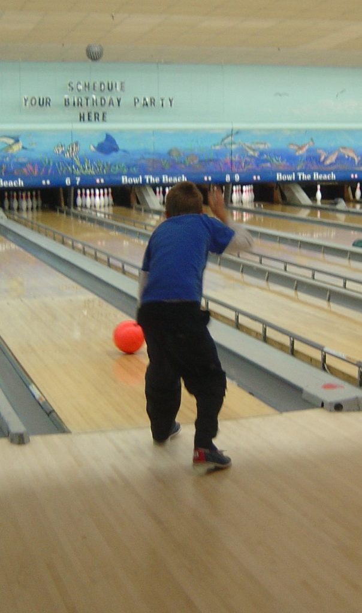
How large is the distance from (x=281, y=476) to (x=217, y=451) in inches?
9.1

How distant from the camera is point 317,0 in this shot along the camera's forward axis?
6.21 m

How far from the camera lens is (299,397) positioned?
3.81 meters

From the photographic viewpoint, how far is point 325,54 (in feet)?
34.3

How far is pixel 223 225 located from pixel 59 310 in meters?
3.04

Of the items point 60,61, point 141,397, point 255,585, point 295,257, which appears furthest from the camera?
point 60,61

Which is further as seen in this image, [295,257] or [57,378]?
[295,257]

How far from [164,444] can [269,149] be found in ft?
32.9

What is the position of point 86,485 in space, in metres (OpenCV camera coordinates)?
(-0.30, 0.58, 2.69)

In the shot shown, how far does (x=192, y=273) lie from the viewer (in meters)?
2.80

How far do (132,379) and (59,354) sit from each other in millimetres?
643

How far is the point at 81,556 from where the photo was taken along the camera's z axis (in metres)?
2.19

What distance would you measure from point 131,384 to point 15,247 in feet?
16.9

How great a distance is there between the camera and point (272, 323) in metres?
5.13

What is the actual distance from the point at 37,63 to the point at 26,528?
9.65 m

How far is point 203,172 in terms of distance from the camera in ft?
40.6

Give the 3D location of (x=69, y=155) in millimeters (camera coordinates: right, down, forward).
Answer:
(-1560, -2115, 11719)

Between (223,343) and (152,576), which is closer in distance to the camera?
(152,576)

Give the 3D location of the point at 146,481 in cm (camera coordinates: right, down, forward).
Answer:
(-11, 57, 274)

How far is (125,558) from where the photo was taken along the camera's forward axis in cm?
217

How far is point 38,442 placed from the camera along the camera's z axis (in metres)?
3.09

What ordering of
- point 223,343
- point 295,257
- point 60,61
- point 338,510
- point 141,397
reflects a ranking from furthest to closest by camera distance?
1. point 60,61
2. point 295,257
3. point 223,343
4. point 141,397
5. point 338,510

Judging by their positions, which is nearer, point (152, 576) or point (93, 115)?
point (152, 576)
